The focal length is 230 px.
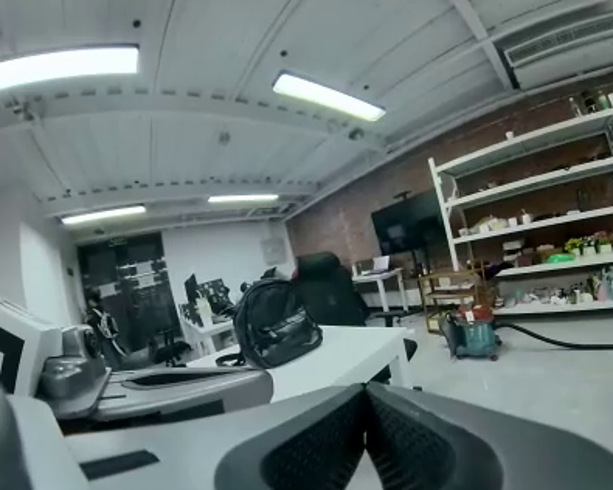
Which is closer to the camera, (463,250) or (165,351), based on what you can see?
(463,250)

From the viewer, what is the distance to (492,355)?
1.319m

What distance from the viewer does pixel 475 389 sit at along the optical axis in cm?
111.3

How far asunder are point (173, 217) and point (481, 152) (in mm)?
5231

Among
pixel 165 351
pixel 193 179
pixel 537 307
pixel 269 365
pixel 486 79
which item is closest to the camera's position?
pixel 269 365

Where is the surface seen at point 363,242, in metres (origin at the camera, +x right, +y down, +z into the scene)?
(1.047, -0.051, 4.242)

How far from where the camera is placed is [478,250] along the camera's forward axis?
96.91 inches

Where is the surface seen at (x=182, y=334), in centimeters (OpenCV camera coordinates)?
(-266.5, 177.5, 465.7)

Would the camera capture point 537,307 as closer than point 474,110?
Yes

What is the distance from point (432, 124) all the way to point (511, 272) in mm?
2261

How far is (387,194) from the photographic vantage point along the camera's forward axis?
3.683 metres

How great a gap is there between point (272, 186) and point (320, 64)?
2.838 metres

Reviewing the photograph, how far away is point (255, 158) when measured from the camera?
11.795ft

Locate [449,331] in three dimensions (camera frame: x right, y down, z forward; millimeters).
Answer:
(1151, 709, 1599)

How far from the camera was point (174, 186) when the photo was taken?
3704mm

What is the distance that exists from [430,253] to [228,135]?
3132 mm

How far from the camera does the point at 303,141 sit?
3.348m

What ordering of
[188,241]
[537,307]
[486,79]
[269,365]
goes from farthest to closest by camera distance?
[188,241] → [486,79] → [537,307] → [269,365]

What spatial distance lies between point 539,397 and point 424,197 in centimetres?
251.6

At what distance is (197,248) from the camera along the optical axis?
4.939 m

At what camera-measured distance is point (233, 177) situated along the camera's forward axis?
4.054 meters

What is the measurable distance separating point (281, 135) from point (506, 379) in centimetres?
355.0

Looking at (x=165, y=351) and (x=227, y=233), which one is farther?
(x=227, y=233)
